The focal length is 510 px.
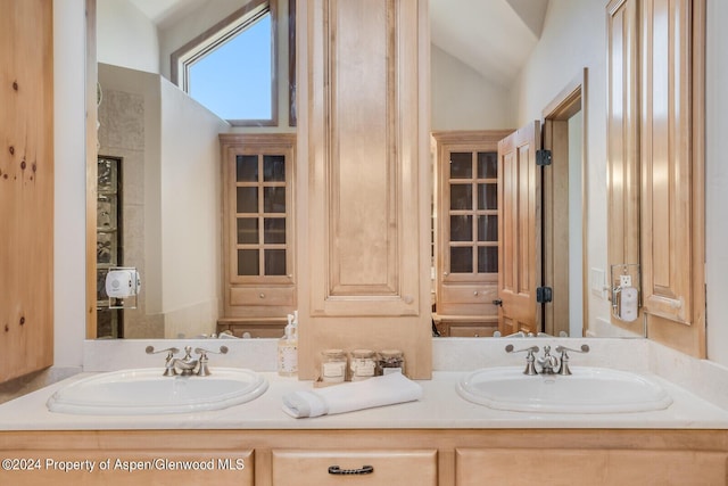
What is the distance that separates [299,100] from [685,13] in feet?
3.99

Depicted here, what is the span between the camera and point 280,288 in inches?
73.0

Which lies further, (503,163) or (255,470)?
(503,163)

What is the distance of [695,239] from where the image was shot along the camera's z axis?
4.97 feet

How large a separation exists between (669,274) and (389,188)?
926 mm

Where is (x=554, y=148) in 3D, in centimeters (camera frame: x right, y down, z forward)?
(70, -35, 190)

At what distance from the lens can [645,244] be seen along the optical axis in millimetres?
1738

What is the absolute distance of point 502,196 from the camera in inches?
73.3

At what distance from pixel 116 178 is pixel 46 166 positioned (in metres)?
0.22

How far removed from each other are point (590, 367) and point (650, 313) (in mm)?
270

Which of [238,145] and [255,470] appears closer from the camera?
[255,470]

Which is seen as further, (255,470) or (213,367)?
(213,367)

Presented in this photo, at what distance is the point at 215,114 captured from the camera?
1.89 m

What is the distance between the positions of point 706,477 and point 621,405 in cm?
27

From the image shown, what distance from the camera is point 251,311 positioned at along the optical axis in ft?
6.17

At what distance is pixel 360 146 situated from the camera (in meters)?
1.76

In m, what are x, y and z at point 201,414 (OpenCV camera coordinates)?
(-0.44, 0.47, 1.41)

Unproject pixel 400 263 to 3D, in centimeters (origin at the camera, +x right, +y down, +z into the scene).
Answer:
(13, 7, 177)

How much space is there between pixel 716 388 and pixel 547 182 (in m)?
0.83

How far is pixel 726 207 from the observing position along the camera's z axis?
1418 mm

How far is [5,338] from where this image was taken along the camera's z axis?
63.1 inches
